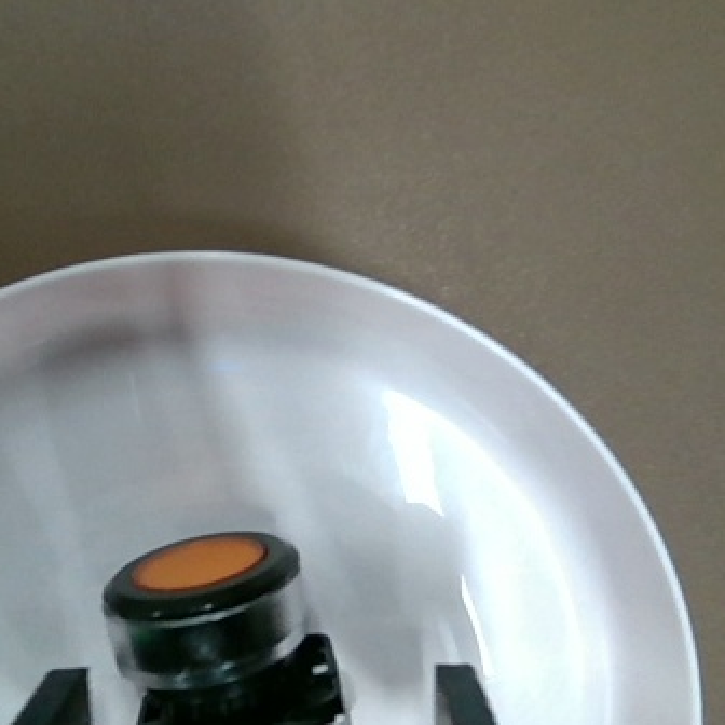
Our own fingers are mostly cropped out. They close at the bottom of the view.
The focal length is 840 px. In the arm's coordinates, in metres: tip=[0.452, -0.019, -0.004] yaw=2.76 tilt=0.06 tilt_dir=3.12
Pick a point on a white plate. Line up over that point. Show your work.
White plate: at (102, 413)
Going straight down, the gripper lands at: (260, 700)
Offset right in the image: about -0.028 m
Offset up in the image: about 0.057 m
Image right, in the arm's axes = (cos(yaw), sin(yaw)) = (cos(2.76), sin(2.76)) = (-0.928, 0.372)
Image up, in the arm's axes = (-sin(yaw), cos(yaw)) = (-0.372, -0.928)
Move = offset right * image right + offset up * image up = -0.028 * (-0.928, 0.372) + 0.057 * (-0.372, -0.928) = (0.005, -0.063) m
New position = tip + move = (0.452, -0.019) + (0.005, -0.063) = (0.457, -0.082) m
Length of the move = sqrt(0.005^2 + (-0.063)^2) = 0.063 m
Lined up to begin with (within 0.02 m)? 0.063 >= 0.02, so no
